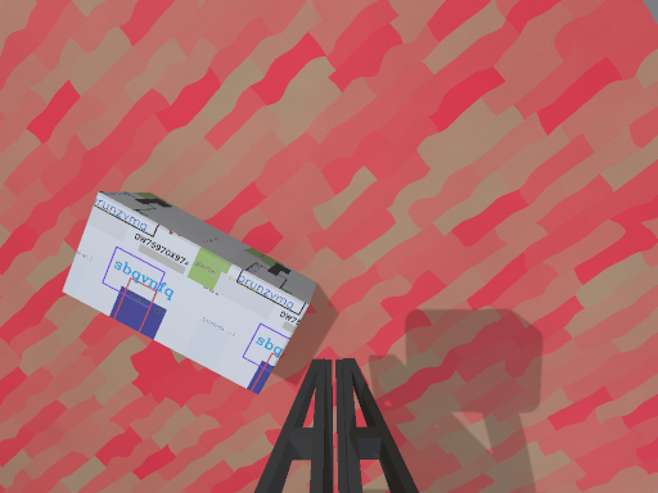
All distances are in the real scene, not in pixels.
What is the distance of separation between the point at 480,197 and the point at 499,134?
0.026 meters

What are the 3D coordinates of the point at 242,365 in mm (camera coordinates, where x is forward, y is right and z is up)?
(108, -33, -46)

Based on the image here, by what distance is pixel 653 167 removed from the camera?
0.113 meters

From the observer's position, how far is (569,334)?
0.127 meters

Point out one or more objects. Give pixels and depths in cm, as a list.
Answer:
- box [188, 285]: 10.4 cm

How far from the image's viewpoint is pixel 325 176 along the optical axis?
0.401 ft

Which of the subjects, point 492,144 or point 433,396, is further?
point 433,396

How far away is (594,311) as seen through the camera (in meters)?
0.124

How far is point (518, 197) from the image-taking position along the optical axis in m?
0.118

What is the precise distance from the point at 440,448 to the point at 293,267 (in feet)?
0.385

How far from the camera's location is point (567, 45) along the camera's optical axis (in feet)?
0.353

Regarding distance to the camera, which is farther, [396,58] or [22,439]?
[22,439]

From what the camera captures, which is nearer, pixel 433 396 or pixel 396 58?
pixel 396 58

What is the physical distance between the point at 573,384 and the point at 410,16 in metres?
0.176

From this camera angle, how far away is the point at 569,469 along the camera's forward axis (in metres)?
0.138

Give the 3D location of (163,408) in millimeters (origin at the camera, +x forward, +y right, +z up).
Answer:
(148, -87, -86)

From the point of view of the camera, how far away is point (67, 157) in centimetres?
12.8

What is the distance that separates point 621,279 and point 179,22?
216 millimetres
